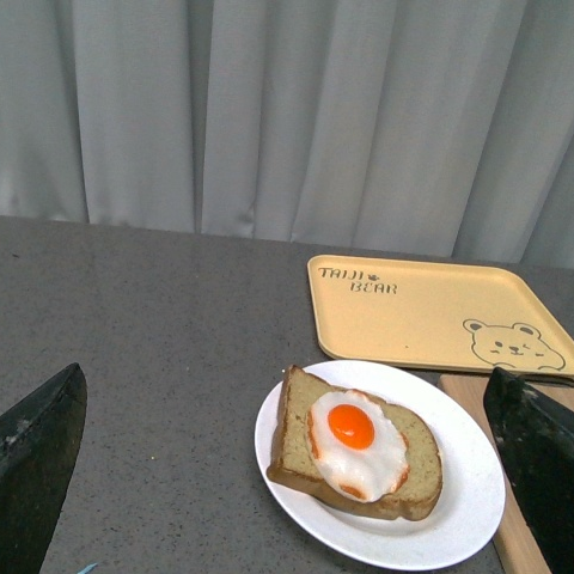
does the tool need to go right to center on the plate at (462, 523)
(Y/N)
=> Y
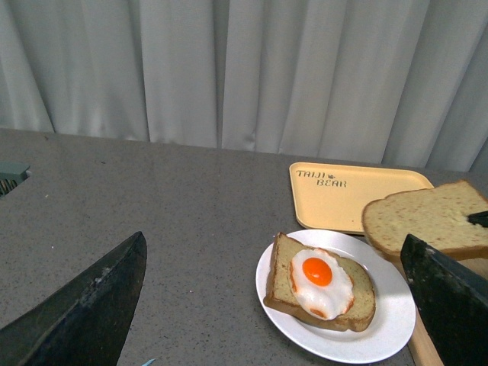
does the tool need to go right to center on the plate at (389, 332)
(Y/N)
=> Y
